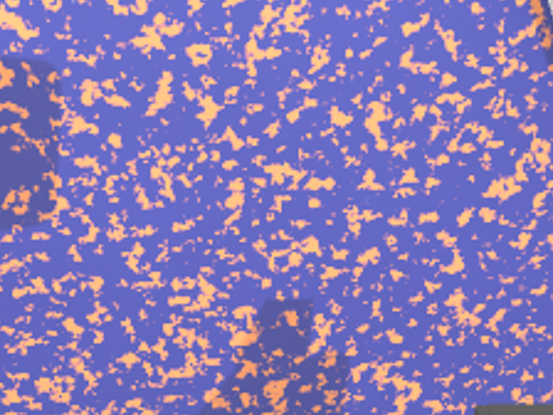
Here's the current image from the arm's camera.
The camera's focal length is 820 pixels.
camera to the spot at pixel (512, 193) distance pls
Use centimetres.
The camera is 21.2 cm from the spot at pixel (512, 193).
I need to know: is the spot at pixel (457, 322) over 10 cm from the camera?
Yes.
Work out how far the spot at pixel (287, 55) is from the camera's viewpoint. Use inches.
Estimated at 7.3 in.
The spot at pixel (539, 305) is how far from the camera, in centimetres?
The spot at pixel (539, 305) sits about 23.1 cm away.
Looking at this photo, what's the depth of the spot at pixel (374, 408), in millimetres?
It's 243 mm away.
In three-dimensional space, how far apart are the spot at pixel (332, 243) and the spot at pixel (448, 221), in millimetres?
approx 30 mm
